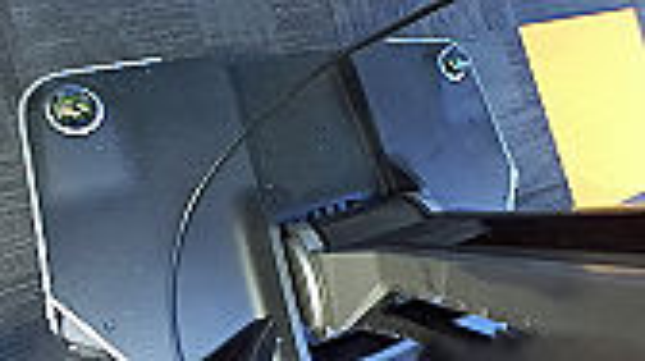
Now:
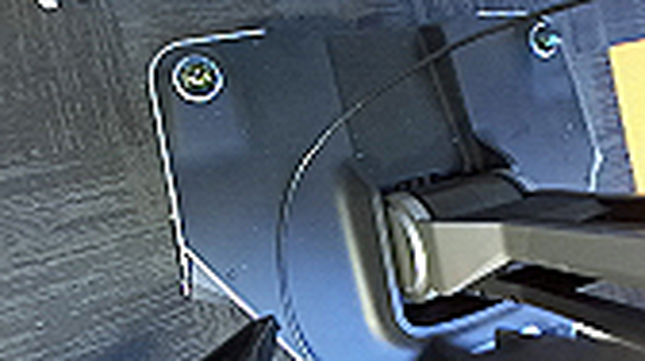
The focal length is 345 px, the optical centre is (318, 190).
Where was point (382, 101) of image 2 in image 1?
[292, 128]
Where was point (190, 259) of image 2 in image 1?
[59, 313]
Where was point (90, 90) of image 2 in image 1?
out of view
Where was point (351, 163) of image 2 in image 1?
[252, 193]
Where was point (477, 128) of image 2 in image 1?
[389, 151]
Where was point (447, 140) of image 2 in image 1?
[363, 164]
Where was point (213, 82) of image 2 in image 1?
[93, 113]
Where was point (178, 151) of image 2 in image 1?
[49, 190]
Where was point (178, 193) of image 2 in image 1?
[47, 239]
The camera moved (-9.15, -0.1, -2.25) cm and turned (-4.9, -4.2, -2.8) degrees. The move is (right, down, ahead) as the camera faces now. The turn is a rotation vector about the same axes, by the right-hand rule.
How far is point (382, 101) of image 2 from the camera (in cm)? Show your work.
Match in image 1: (292, 128)
Lens distortion: small
Corrected for the turn = (292, 128) rotated by (4.9, 4.2, 2.8) degrees = (321, 97)
Parallax in x = 321 - 382 = -61 px
Pixels from centre = 321 - 318 = 3 px
Depth = (focal length · move right - pixels from centre · move ahead) / parallax = (345 · (-9.15) - 3 · (-2.25)) / (-61) = (-3156.75 - (-6.75)) / (-61) = -3150 / (-61) = 51.6 cm
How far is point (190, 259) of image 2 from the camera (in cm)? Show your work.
Match in image 1: (59, 313)
Lens distortion: small
Corrected for the turn = (59, 313) rotated by (4.9, 4.2, 2.8) degrees = (98, 264)
Parallax in x = 98 - 190 = -92 px
Pixels from centre = 98 - 318 = -220 px
Depth = (focal length · move right - pixels from centre · move ahead) / parallax = (345 · (-9.15) - (-220) · (-2.25)) / (-92) = (-3156.75 - 495) / (-92) = -3651.75 / (-92) = 39.7 cm
